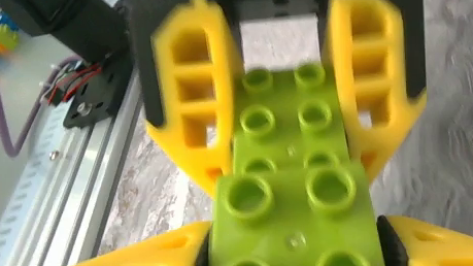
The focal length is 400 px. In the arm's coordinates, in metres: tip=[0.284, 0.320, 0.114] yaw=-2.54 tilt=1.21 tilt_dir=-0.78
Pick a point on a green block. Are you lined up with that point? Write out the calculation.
Green block: at (298, 263)
Spot straight below the gripper: (300, 238)
Gap right in the picture ≈ 0.006 m
Gap up in the picture ≈ -0.010 m
Picture right, in the arm's axes = (cos(yaw), sin(yaw)) = (cos(-2.54), sin(-2.54)) = (-0.824, -0.566)
Picture up, in the arm's axes = (-sin(yaw), cos(yaw)) = (0.566, -0.824)
Move = gap right * picture right + gap up * picture up = 0.006 * (-0.824, -0.566) + (-0.010) * (0.566, -0.824) = (-0.011, 0.005) m
New position = tip + move = (0.284, 0.320) + (-0.011, 0.005) = (0.273, 0.325) m
Length of the move = sqrt((-0.011)^2 + 0.005^2) = 0.012 m
Lined up (within 0.02 m)? 0.012 < 0.02, so yes
